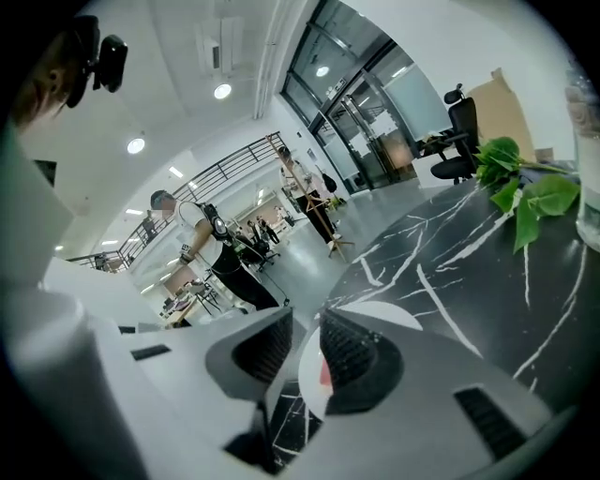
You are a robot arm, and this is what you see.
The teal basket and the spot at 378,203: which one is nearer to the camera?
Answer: not in the image
Give a pixel on the plate, and its distance along the optical axis in m.
Answer: 385,315, 0.16 metres
